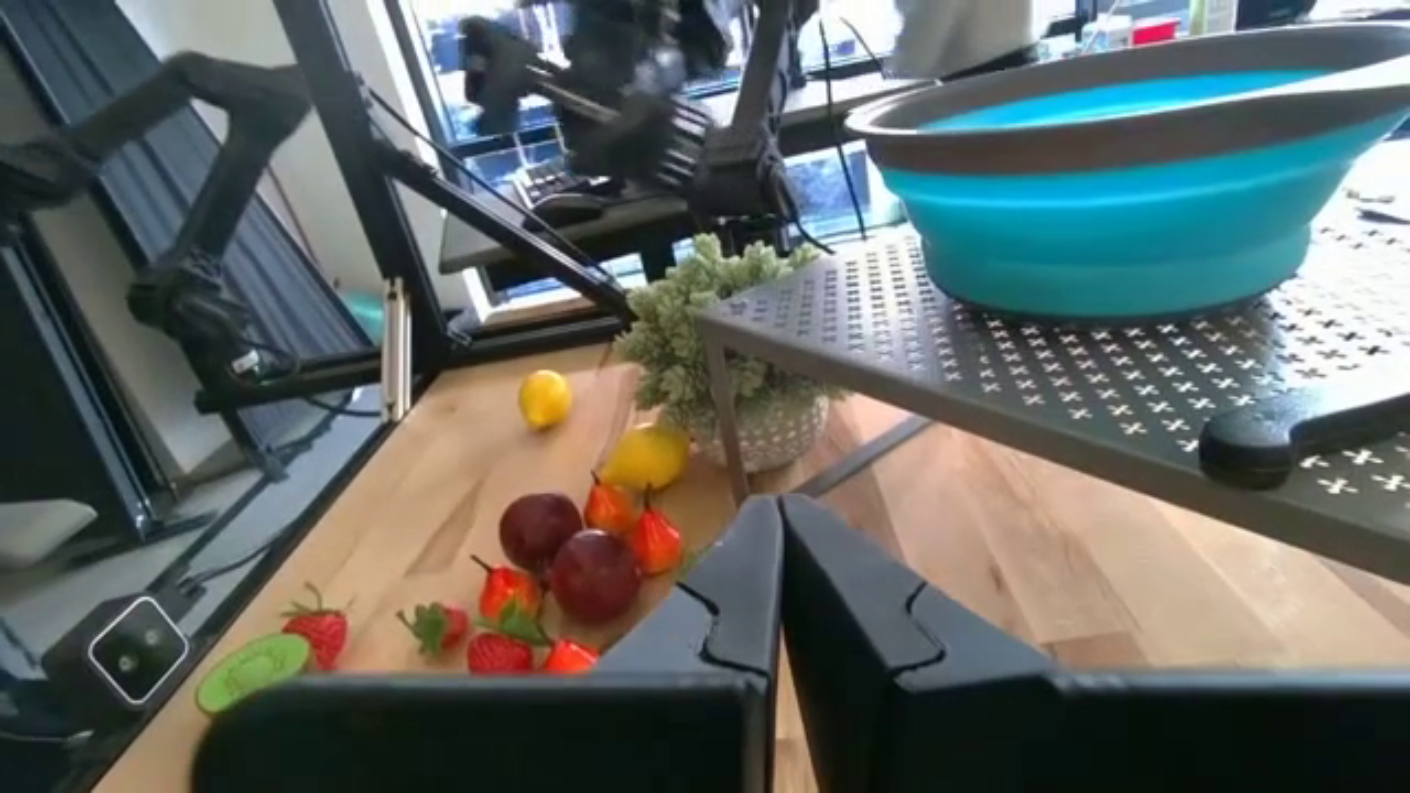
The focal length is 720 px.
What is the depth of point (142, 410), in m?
2.557
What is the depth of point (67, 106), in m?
2.270
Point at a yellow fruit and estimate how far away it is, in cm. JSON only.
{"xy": [545, 393], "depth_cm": 57.8}
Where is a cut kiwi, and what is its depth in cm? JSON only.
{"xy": [272, 659], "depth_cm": 34.6}
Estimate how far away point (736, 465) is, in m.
0.402
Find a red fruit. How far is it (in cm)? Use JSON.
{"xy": [496, 653], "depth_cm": 33.3}
